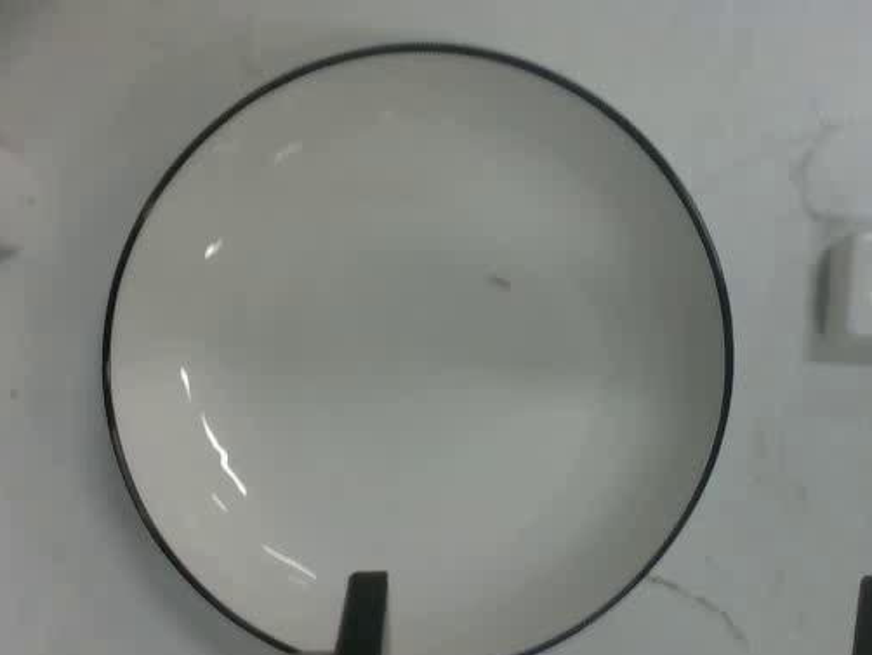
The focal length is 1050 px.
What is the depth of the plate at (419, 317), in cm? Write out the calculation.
Physical size: about 19.0 cm
Edges: (112, 285), (721, 428)
Apparent size = sqrt((721 - 112)^2 + (428 - 285)^2) = 626 px
Depth = focal length * physical size / apparent size = 1050 * 19.0 / 626 = 31.9 cm
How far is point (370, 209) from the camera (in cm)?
32.9
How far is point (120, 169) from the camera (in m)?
0.341
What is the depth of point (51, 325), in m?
0.341
